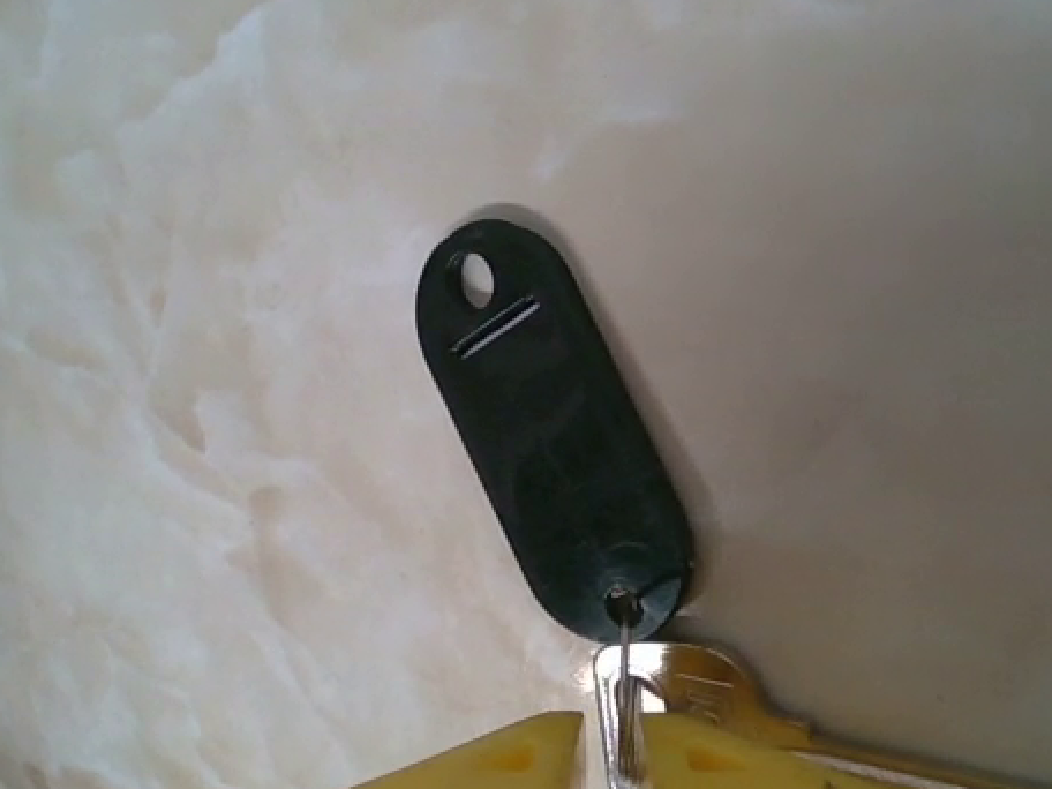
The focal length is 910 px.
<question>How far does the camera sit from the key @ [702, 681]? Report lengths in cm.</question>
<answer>The camera is 9.5 cm from the key @ [702, 681].</answer>
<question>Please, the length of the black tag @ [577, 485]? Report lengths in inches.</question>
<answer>I make the black tag @ [577, 485] about 1.9 in.</answer>
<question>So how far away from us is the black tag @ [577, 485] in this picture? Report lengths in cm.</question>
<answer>Roughly 9.8 cm.</answer>
